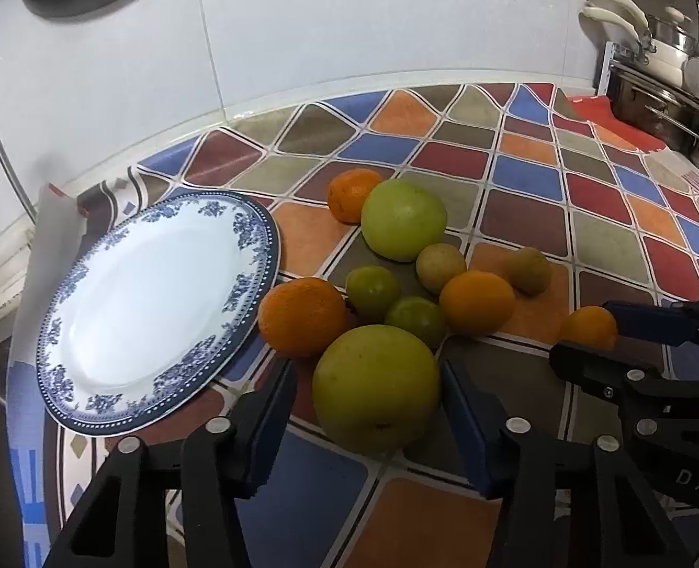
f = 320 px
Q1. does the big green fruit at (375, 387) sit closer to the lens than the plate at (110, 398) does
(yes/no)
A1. Yes

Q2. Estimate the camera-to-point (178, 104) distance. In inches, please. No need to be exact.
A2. 11 inches

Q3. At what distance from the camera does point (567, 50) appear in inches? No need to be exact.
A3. 15 inches

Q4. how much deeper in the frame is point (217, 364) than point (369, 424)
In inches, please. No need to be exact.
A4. 2 inches

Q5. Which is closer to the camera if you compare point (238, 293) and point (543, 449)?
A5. Point (543, 449)

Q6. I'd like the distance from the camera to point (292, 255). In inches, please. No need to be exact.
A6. 8 inches

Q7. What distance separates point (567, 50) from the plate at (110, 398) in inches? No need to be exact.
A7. 30 inches

